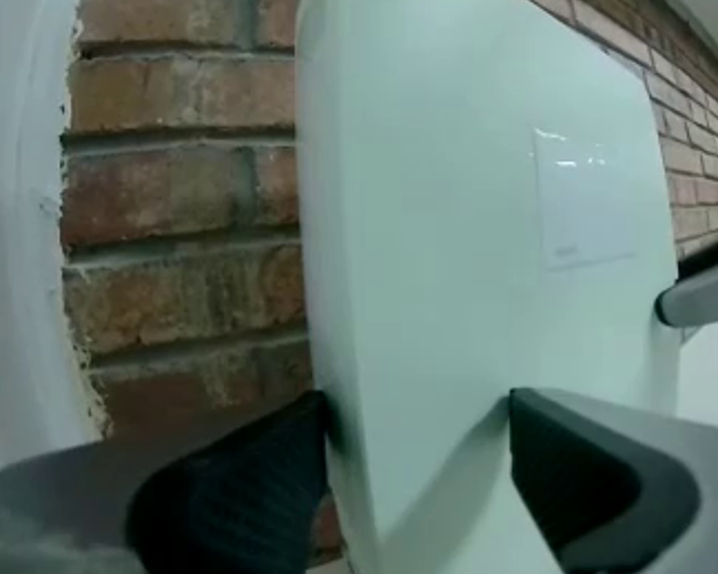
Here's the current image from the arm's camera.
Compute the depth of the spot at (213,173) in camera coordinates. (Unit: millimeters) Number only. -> 176
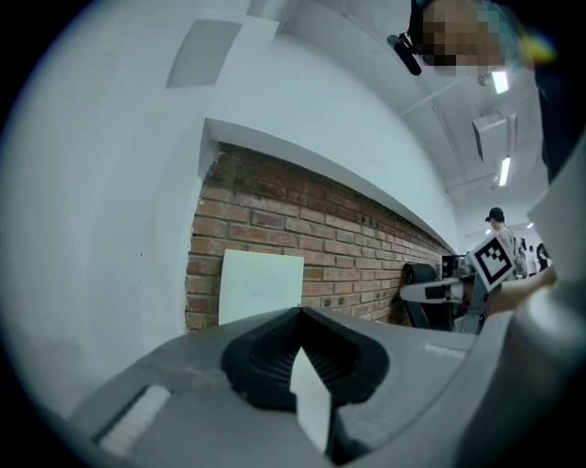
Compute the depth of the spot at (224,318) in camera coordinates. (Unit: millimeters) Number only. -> 311
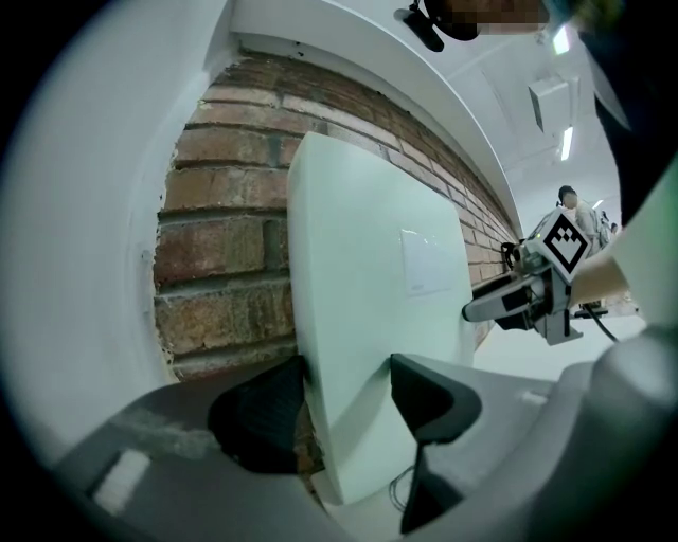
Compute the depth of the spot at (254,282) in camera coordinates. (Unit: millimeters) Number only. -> 124
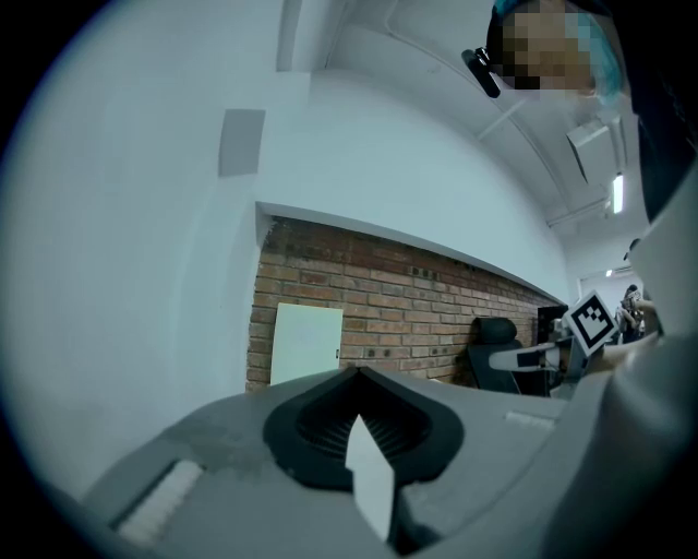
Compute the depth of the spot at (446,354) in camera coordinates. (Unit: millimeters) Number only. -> 790
